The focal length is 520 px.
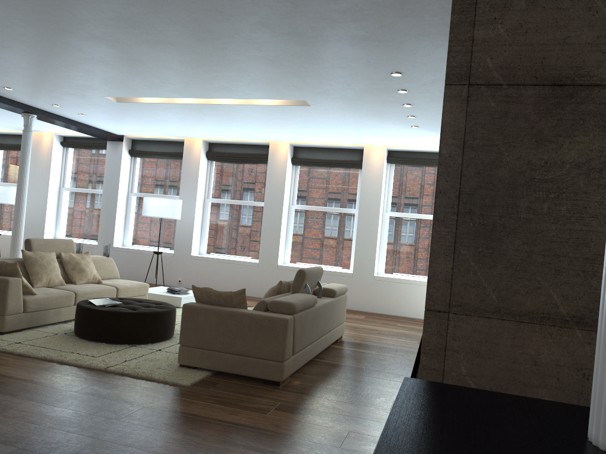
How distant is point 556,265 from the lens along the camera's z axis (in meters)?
2.19

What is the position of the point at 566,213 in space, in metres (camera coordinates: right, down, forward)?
(1.09, -0.06, 2.18)

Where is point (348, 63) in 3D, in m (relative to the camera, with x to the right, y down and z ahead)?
(0.45, -1.59, 5.09)

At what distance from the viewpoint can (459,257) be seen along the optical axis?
2296 millimetres

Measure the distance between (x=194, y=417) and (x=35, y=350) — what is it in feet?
6.90

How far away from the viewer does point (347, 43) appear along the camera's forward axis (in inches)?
180

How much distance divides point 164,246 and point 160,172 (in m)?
1.58

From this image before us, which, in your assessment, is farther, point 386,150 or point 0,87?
point 386,150

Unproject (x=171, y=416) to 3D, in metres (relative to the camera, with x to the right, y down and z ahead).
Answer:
(-0.89, 1.28, 3.54)

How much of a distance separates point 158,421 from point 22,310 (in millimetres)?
2863

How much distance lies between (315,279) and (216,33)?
276cm

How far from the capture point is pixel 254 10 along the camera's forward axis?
13.3 feet

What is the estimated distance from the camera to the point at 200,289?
4.75 meters

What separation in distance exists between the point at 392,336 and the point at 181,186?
5.49 meters

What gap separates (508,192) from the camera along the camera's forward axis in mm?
2249

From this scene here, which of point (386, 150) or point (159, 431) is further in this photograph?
point (386, 150)

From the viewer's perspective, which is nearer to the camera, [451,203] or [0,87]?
[451,203]

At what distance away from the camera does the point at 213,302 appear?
4.73 metres

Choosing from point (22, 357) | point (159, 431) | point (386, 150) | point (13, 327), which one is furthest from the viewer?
point (386, 150)

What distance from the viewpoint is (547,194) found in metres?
2.21

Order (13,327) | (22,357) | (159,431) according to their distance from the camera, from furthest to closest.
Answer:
(13,327) > (22,357) > (159,431)

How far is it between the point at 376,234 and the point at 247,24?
225 inches

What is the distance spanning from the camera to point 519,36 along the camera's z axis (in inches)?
89.0
